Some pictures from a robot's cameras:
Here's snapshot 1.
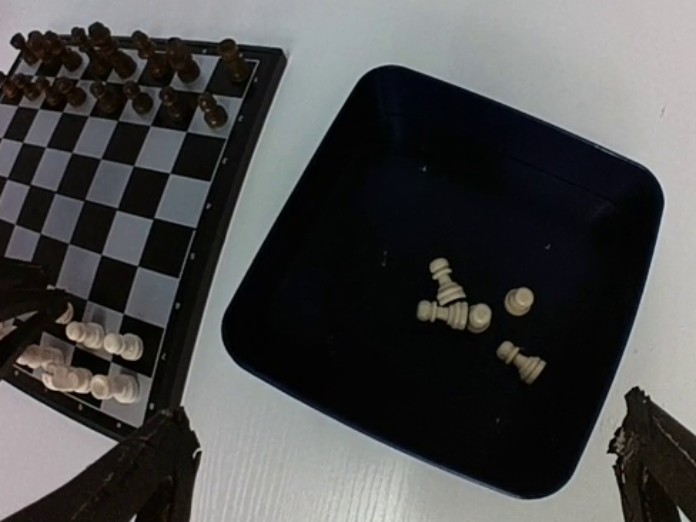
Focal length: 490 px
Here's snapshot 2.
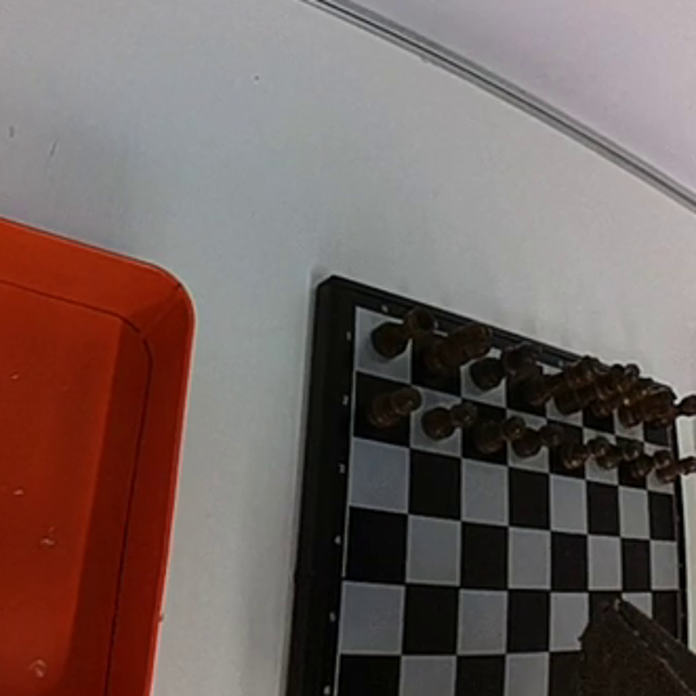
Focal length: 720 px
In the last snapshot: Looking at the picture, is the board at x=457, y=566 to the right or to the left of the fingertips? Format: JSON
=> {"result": "right"}
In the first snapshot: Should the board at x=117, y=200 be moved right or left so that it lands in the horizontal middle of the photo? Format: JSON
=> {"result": "right"}
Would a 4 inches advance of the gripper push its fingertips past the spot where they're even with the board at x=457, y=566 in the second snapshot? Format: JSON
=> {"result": false}
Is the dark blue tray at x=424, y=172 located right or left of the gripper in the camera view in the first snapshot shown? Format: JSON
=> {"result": "right"}
